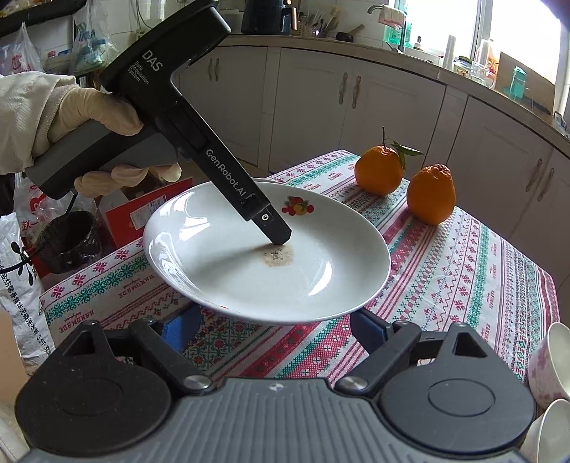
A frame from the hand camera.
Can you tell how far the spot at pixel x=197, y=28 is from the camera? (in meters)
That's 0.113 m.
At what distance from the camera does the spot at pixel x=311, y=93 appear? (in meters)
Around 1.029 m.
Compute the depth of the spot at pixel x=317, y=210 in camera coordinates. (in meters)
Roughly 0.216 m.
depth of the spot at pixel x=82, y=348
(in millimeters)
67 mm or so.
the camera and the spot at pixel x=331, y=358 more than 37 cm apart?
no
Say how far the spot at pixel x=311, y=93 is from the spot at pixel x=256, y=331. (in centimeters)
That's roughly 111.4 cm.
